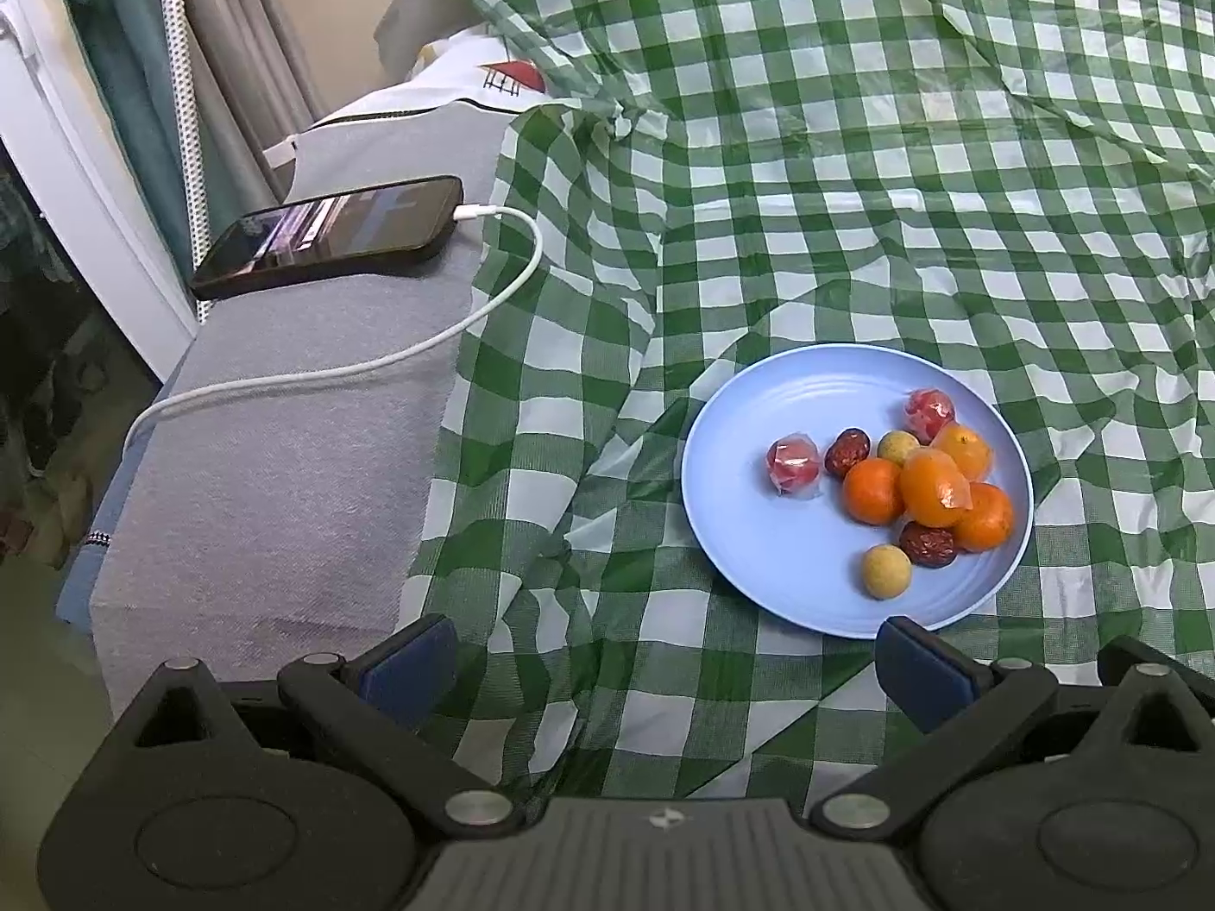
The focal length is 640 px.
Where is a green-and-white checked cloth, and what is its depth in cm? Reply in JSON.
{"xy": [1067, 148], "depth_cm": 50.5}
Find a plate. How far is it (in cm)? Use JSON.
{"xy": [793, 553], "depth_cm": 34.1}
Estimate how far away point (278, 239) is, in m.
0.30
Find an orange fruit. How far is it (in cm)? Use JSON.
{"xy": [870, 486], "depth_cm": 33.3}
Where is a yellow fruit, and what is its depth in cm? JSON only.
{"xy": [884, 565], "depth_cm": 31.1}
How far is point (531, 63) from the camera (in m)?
0.47
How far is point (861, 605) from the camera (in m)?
0.32
